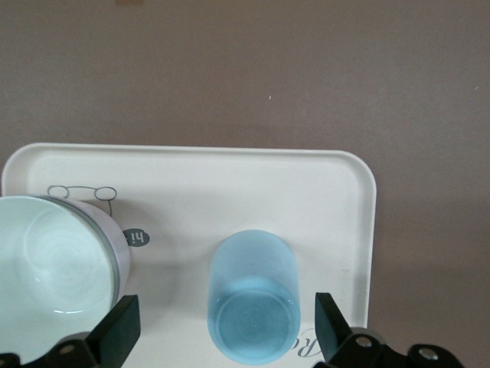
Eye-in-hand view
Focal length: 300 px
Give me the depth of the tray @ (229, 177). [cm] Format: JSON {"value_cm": 24.9}
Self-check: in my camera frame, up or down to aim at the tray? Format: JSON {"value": "up"}
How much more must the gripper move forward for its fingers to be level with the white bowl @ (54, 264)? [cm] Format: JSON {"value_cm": 7.6}
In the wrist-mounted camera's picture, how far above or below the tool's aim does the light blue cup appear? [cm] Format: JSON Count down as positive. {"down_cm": -0.3}
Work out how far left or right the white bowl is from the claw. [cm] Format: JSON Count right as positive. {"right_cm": -14.8}
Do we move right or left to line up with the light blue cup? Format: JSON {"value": "right"}
